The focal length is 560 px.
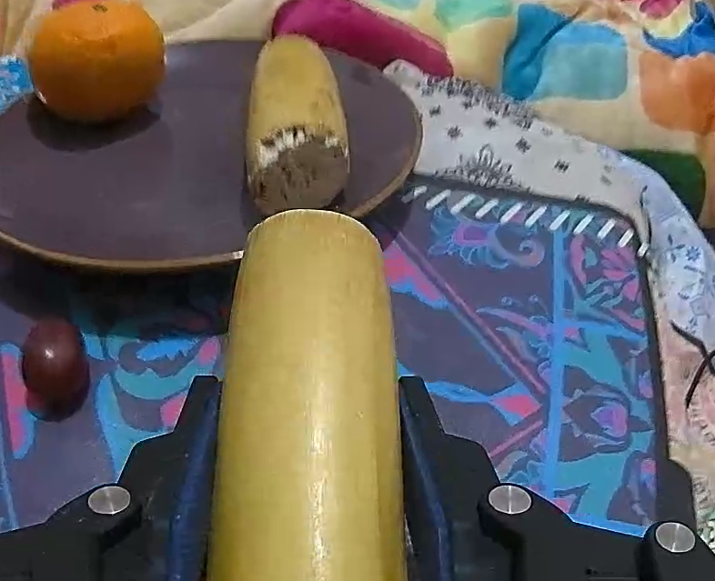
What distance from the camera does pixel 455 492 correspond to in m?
0.084

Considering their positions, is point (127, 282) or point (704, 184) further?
point (704, 184)

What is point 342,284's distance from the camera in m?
0.120

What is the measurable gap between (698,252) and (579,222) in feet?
0.790

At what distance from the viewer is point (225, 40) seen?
288 millimetres

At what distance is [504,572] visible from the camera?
0.229 feet

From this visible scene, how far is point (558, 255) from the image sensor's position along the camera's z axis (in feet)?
0.658

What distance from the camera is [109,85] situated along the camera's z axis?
21.9cm

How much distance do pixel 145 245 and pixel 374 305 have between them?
0.305 feet

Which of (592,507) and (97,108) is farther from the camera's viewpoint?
(97,108)

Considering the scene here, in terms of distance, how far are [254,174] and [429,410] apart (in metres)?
0.105

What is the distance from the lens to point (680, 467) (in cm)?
14.5

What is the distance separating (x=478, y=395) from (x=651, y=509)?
0.062 metres

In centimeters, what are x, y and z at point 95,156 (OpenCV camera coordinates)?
(-11.5, -5.9, 22.4)

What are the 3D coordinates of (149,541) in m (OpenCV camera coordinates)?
(-0.029, 0.037, 0.071)

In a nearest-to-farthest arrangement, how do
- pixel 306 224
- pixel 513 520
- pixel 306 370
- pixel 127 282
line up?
1. pixel 513 520
2. pixel 306 370
3. pixel 306 224
4. pixel 127 282

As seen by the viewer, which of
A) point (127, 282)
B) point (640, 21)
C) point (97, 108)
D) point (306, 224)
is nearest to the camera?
point (306, 224)

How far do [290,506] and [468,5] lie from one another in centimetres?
52.0

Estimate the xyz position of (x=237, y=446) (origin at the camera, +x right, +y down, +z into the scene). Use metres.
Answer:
(-0.021, 0.028, 0.095)

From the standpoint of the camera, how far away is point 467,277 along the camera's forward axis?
7.54 inches

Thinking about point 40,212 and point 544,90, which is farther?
point 544,90

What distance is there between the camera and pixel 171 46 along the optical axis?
0.282 metres

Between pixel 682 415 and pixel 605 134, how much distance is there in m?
0.322
